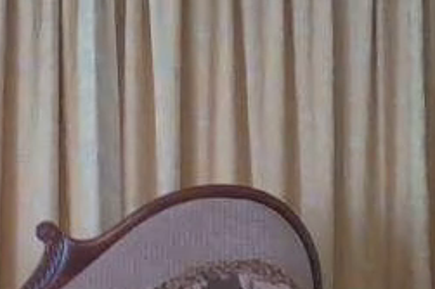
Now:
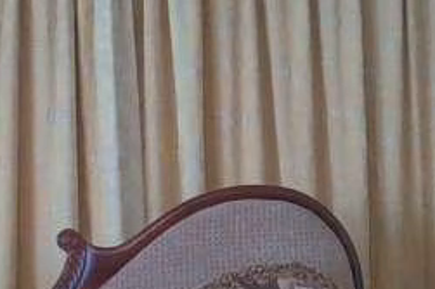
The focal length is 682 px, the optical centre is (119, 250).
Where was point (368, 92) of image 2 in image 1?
[337, 97]
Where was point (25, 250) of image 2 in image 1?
[6, 239]
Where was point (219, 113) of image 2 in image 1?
[195, 113]
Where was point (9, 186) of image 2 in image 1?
out of view
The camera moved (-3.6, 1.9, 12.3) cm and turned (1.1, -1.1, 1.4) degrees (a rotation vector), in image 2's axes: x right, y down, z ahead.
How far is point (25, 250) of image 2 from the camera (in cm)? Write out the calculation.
Match in image 1: (6, 239)
Lens distortion: small
With the camera's turn undone = (6, 239) rotated by (-1.1, 1.1, -1.4) degrees = (19, 255)
Shift in x = 19 - 25 = -6 px, too small to triangulate
Depth ≈ 244.5 cm
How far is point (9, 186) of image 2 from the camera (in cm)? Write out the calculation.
Match in image 1: out of view, so can't triangulate
Depth ≈ 242.2 cm
